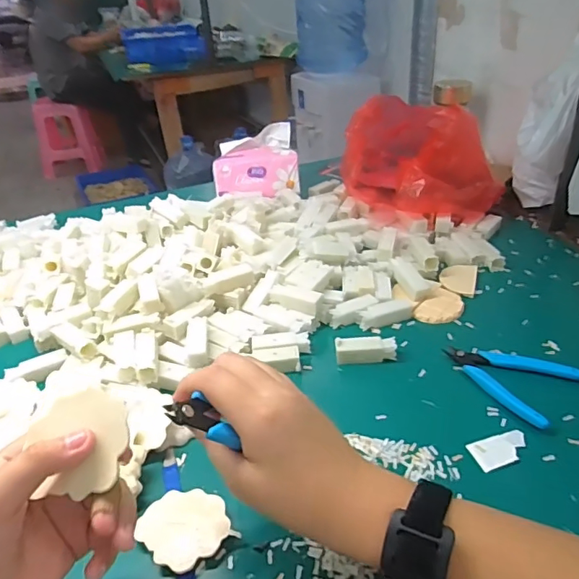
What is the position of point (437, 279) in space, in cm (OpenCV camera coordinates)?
(18.4, -1.3, 62.6)

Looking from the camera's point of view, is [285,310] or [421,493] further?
[285,310]

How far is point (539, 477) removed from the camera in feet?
1.261

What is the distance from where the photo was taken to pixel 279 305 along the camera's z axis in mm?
579

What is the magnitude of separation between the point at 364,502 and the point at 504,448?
178 millimetres

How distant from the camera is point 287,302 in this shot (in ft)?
1.889

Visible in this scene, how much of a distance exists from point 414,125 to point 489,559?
0.681 meters

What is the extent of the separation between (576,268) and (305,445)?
49.5 cm

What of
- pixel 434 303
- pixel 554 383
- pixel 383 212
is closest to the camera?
pixel 554 383

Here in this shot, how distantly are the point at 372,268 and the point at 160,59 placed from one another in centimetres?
221.0

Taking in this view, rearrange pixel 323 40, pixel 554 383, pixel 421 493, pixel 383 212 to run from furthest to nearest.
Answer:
pixel 323 40, pixel 383 212, pixel 554 383, pixel 421 493

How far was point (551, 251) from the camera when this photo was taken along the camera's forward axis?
668 mm

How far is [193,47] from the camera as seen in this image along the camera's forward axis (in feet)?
7.685

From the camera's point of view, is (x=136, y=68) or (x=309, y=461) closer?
(x=309, y=461)

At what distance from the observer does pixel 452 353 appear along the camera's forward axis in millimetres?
505

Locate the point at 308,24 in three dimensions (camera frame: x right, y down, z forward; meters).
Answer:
(0.063, -0.871, 1.649)

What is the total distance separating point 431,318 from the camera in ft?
1.832

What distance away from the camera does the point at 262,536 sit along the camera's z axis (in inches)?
14.20

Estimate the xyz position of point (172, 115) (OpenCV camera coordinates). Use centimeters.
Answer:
(-53.4, -79.5, 229.8)

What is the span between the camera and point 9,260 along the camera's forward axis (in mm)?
682

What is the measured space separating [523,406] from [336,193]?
0.465 m

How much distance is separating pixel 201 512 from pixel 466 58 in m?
0.924

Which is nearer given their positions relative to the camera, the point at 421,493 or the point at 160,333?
the point at 421,493
